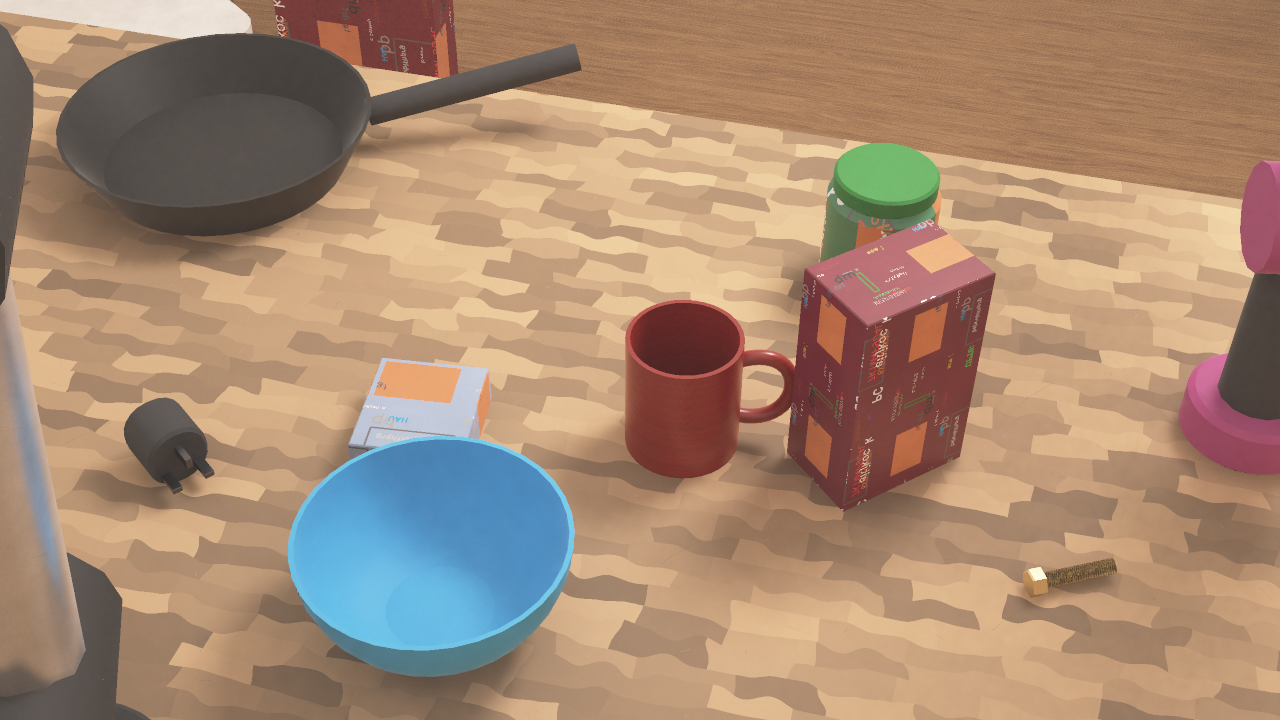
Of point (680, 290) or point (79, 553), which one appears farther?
point (680, 290)

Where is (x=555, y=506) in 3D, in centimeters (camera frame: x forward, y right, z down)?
(96.4, -4.9, 8.5)

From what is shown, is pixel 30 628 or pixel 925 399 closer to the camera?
pixel 30 628

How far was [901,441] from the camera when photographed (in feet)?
3.36

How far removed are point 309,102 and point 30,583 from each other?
733 millimetres

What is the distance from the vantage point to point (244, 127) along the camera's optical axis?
134.1cm

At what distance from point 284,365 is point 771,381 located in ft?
1.10

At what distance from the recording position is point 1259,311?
3.317 ft

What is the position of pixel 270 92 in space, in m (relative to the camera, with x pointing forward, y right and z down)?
(1.376, -0.308, -0.223)

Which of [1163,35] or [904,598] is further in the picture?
[1163,35]

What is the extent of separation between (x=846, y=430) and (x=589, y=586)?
0.594 ft

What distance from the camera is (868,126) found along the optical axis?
274.7 centimetres

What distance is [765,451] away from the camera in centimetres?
107.8

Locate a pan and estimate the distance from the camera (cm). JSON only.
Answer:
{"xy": [244, 126], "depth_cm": 134.2}

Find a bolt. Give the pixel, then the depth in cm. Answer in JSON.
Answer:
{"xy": [1066, 575], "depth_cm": 98.7}

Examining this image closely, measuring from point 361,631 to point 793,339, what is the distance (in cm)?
38.0

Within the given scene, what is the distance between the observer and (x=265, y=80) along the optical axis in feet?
4.51

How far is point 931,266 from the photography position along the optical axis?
3.197ft

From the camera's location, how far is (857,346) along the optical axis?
0.95 m
